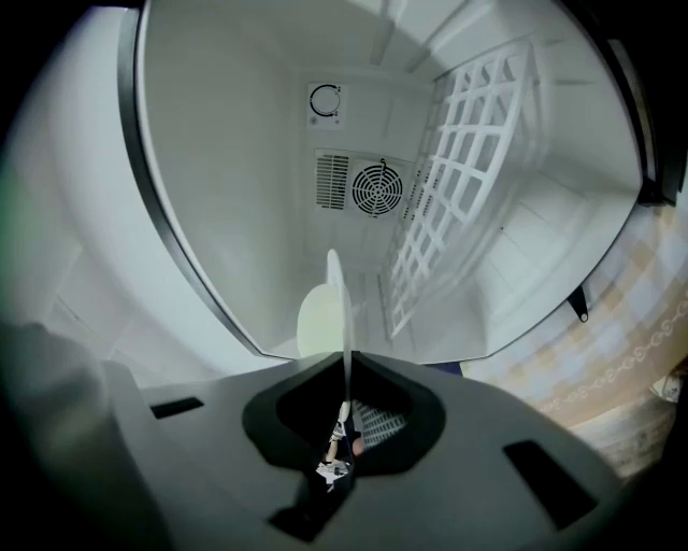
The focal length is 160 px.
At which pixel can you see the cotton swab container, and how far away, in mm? can't see any cotton swab container
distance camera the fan 228 millimeters
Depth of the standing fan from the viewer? standing fan not found
